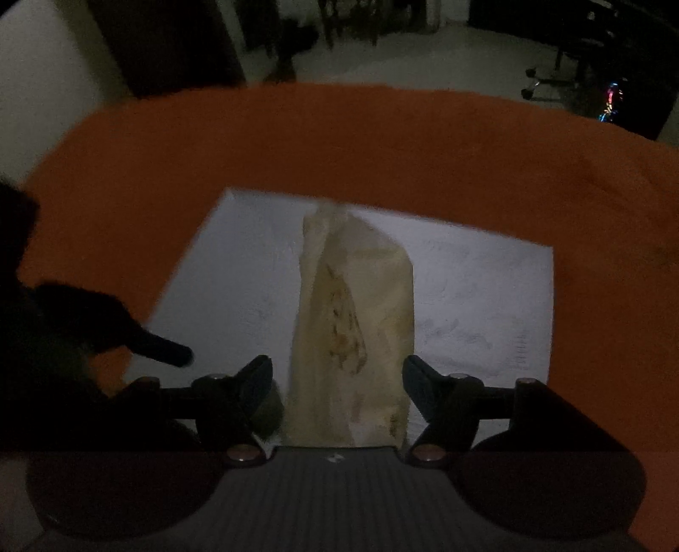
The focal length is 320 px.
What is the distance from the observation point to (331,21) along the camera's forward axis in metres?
1.71

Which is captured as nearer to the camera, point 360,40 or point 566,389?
point 566,389

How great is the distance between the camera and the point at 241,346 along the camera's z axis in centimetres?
25.4

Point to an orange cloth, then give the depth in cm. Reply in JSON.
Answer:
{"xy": [382, 140], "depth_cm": 37.8}

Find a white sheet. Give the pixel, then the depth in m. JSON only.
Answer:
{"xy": [475, 289], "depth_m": 0.244}

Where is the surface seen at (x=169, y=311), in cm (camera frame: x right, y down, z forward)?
(-17.5, 2.0, 28.7)

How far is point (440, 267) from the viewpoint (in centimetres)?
25.9

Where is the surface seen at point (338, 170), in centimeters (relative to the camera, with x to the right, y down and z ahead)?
(-0.5, -14.4, 36.2)

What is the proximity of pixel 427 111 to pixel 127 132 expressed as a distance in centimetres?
71.2

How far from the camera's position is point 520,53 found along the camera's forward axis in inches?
55.14

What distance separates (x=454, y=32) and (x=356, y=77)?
1.09 meters

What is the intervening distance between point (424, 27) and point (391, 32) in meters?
0.26

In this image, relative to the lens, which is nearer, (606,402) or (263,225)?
(606,402)

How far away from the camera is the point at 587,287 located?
0.786ft

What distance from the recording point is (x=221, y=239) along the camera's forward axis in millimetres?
319

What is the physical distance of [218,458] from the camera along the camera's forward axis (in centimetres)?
5.5

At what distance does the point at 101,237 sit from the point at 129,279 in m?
0.15

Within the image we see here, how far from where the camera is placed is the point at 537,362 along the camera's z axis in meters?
0.21

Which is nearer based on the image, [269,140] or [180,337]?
[180,337]
